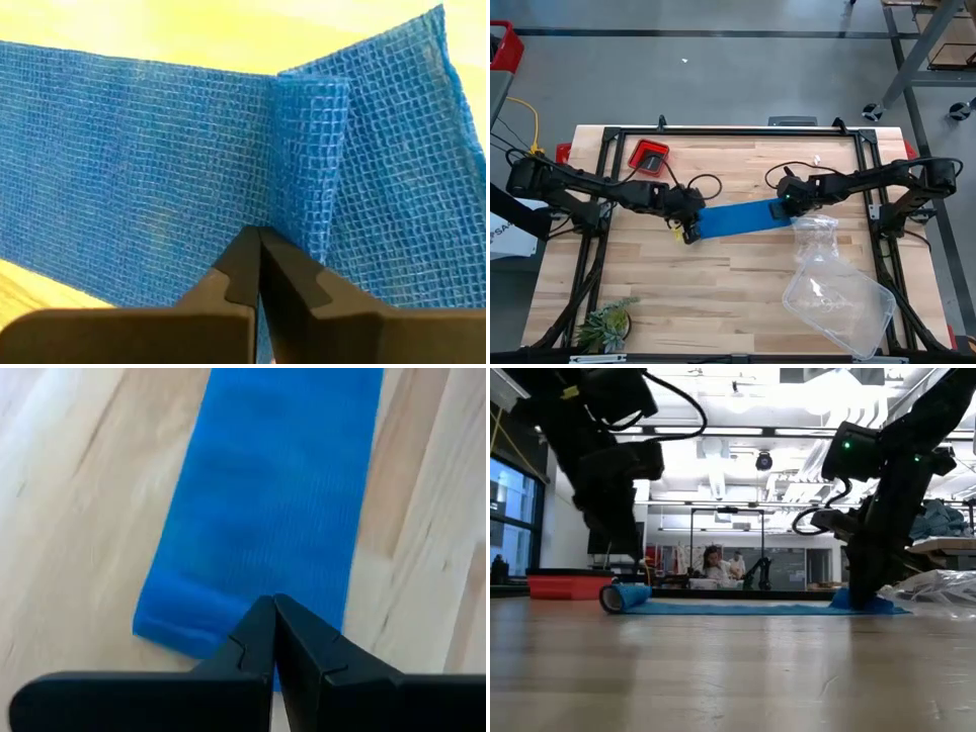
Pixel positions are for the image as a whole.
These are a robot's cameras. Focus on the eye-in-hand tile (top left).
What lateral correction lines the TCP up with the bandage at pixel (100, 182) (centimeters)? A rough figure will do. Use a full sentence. Laterally, the bandage at pixel (100, 182) lies away from the gripper tips by 6 centimeters left.
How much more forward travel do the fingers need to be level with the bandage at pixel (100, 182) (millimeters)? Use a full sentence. Only counting the approach direction, the bandage at pixel (100, 182) is forward of the fingertip plane by 31 millimeters.
